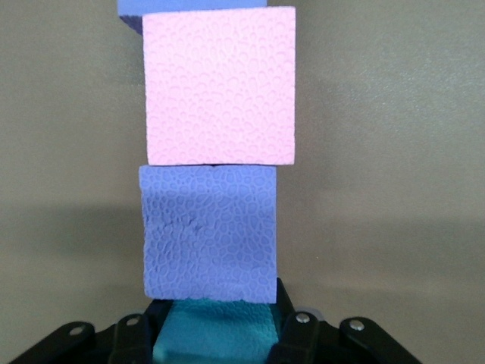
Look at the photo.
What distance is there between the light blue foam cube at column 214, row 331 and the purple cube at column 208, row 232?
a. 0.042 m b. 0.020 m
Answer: a
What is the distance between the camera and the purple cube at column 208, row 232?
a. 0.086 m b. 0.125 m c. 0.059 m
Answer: b
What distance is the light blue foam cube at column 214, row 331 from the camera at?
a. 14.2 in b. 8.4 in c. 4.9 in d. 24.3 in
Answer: c
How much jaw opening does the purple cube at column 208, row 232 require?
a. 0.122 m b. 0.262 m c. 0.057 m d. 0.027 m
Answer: c
